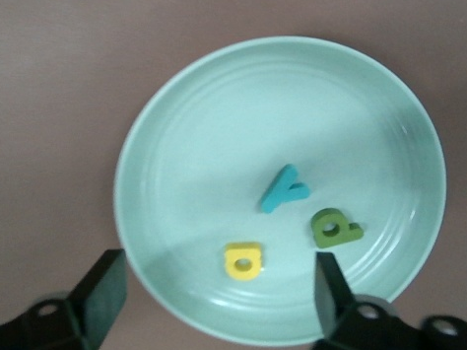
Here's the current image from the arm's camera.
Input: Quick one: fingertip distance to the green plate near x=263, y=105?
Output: About 103 mm from the green plate near x=263, y=105.
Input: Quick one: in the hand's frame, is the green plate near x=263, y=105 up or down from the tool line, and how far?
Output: You'd move 64 mm up.
